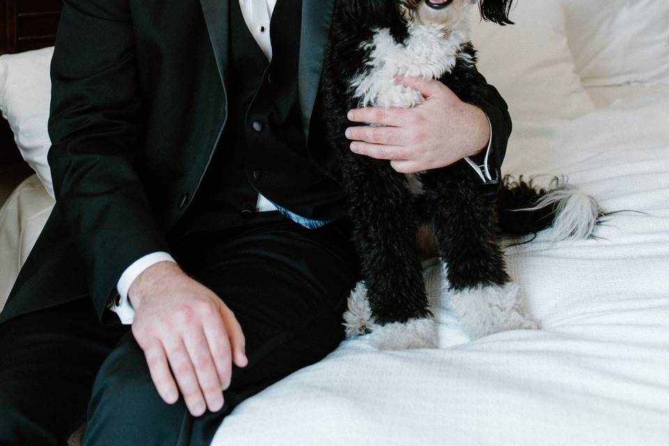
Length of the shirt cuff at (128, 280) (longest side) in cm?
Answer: 8.0 cm
